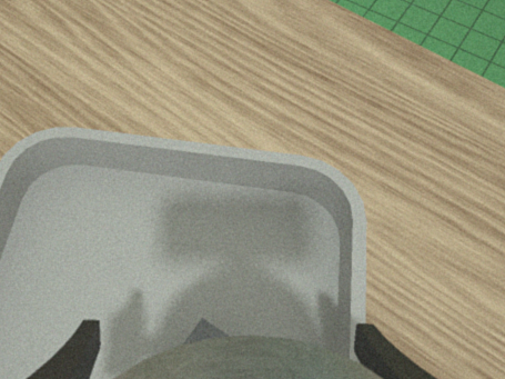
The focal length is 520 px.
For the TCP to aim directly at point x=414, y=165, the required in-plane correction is 11.1 cm right and 3.4 cm up.
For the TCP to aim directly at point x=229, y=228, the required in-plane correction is 0.6 cm right and 0.5 cm up.
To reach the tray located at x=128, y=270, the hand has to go left.
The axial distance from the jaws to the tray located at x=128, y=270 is 9.1 cm.
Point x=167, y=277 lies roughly 9.4 cm from the fingertips.
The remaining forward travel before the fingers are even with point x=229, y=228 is 10.7 cm.
